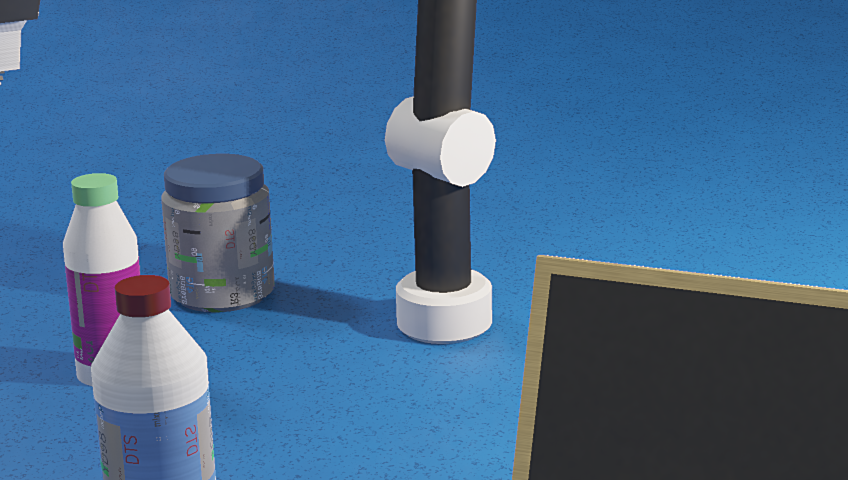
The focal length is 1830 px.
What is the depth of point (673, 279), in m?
0.933
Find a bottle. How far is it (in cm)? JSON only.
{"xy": [151, 391], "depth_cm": 99.7}
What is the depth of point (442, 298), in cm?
128.7
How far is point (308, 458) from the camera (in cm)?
114.4
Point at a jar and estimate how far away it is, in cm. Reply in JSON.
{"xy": [217, 232], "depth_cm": 133.4}
